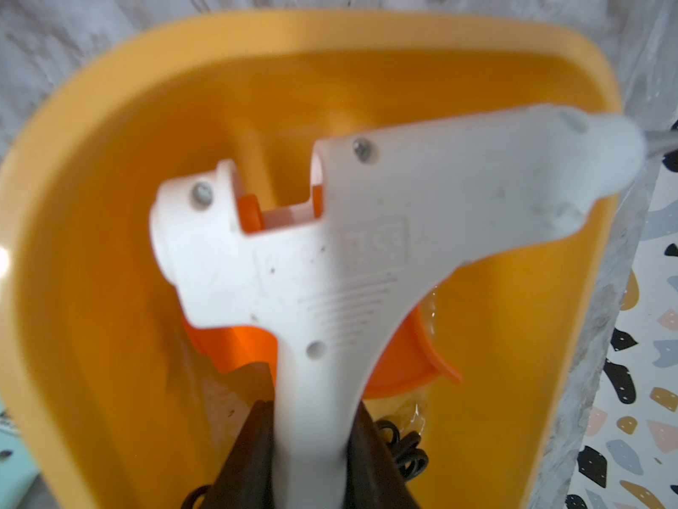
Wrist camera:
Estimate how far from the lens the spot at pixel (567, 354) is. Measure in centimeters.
About 11.4 centimeters.
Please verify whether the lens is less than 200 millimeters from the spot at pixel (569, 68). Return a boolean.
True
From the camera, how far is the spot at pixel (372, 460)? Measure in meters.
About 0.068 meters.
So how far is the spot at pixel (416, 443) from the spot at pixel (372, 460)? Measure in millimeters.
About 127 millimeters.
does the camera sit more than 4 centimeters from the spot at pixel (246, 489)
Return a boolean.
True
